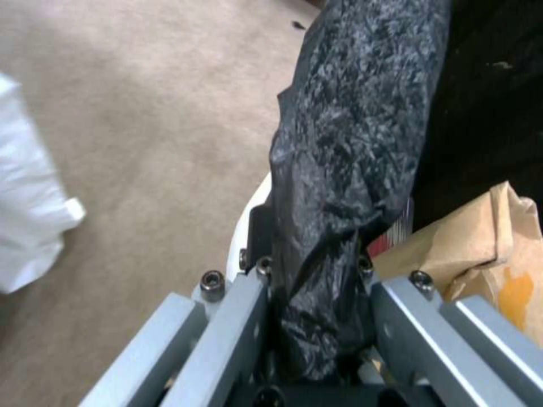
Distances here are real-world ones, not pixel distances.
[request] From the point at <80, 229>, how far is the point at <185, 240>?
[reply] approximately 18.5 cm
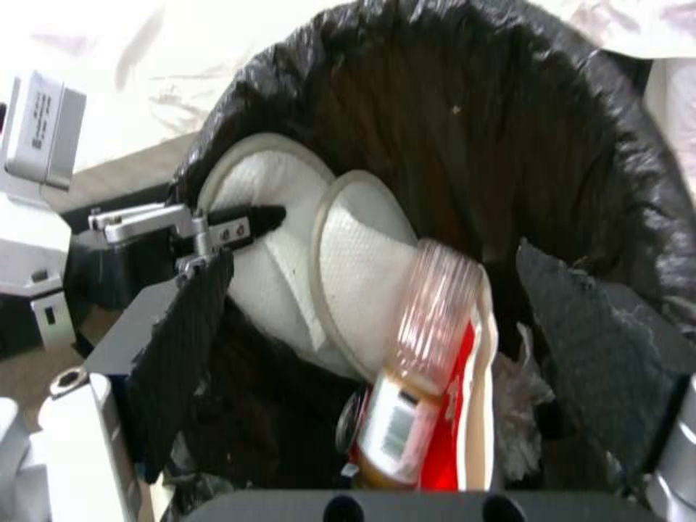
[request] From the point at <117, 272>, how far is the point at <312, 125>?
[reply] approximately 12.9 cm
